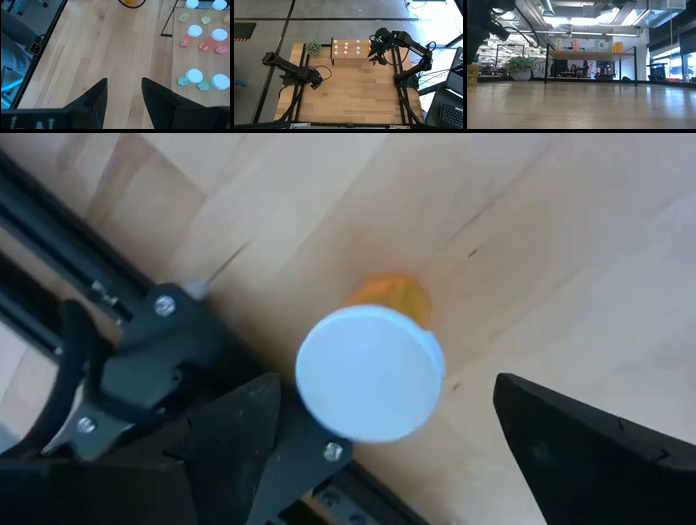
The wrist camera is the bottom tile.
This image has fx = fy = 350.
The upright orange bottle located at column 376, row 357 is the target. How far do I shift sideways and vertically to align? I need it in cm. Positive means right and up.
-0.3, 1.1
I'd like the distance from the camera to the upright orange bottle located at column 376, row 357. I need it in cm.
10.8
